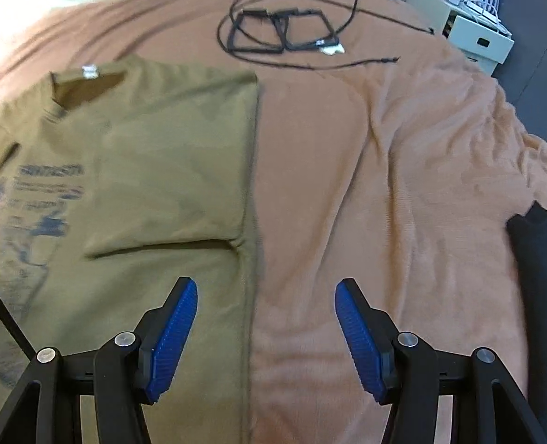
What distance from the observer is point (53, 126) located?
11.78 inches

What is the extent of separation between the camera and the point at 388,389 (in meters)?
0.065

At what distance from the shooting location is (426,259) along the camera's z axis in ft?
0.758

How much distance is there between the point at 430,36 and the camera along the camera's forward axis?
0.423 metres

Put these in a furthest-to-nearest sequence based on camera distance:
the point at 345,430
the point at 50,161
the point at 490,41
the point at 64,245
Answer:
the point at 490,41, the point at 50,161, the point at 64,245, the point at 345,430

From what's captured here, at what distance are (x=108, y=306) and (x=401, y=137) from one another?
1.109ft

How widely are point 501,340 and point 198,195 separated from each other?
315 mm

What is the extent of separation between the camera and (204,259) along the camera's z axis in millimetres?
222

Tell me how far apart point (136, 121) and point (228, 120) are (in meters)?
0.112

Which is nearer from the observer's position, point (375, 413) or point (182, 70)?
point (375, 413)

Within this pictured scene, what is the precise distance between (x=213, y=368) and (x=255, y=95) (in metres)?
0.295

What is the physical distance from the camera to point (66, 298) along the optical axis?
0.196m

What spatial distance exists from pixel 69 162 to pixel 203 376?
10.67 inches

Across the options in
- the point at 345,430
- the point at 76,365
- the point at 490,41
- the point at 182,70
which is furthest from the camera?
the point at 490,41

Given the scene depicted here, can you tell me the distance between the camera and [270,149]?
0.283 metres

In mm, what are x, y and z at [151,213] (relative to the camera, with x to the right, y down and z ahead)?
(-107, -7, 241)

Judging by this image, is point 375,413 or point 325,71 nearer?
point 375,413

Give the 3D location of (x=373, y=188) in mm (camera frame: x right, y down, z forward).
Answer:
(94, -31, 265)

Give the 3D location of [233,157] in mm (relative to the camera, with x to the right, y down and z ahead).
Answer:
(-39, -63, 276)

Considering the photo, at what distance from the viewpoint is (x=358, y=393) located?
178mm

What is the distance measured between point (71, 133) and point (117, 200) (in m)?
0.148

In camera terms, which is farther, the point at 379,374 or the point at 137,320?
the point at 137,320

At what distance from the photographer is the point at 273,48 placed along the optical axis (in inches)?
15.02
